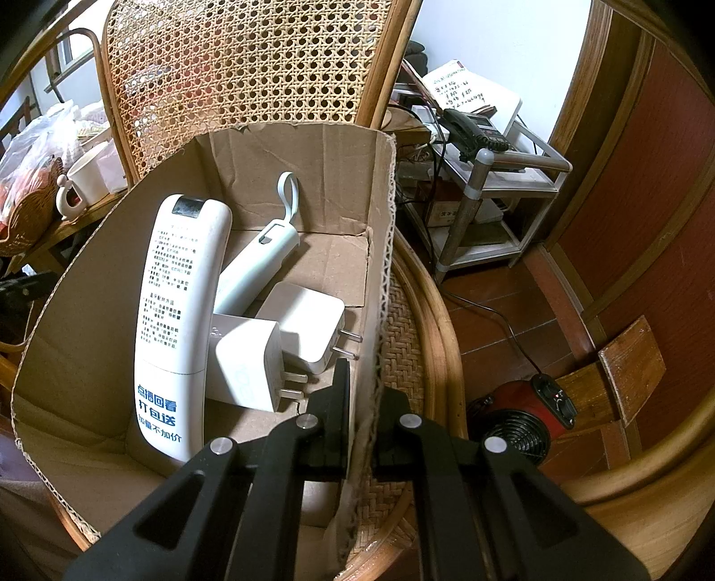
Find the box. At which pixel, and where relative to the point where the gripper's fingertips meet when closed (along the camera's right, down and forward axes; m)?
[313, 161], offset (-0.032, -0.136, 0.056)

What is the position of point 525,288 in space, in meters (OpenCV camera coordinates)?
(0.563, -0.029, 0.788)

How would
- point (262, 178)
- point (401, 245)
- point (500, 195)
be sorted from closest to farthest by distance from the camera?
point (262, 178) → point (401, 245) → point (500, 195)

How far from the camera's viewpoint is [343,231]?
0.236 m

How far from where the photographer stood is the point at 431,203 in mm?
697

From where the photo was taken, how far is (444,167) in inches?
21.71

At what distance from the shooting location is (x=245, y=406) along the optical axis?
0.139 meters

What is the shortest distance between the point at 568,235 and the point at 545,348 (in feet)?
1.342

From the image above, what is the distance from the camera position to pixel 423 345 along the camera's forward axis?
0.636ft

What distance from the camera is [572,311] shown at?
29.53 inches

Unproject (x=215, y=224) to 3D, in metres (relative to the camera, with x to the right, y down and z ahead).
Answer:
(-0.060, -0.031, 0.105)

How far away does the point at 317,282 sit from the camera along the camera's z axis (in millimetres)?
209

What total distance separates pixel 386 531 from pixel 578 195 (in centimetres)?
99.8

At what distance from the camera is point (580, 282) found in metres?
0.722

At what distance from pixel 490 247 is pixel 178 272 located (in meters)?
0.818

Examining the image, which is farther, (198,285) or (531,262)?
(531,262)

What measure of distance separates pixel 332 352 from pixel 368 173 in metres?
0.129

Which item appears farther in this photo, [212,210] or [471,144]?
[471,144]
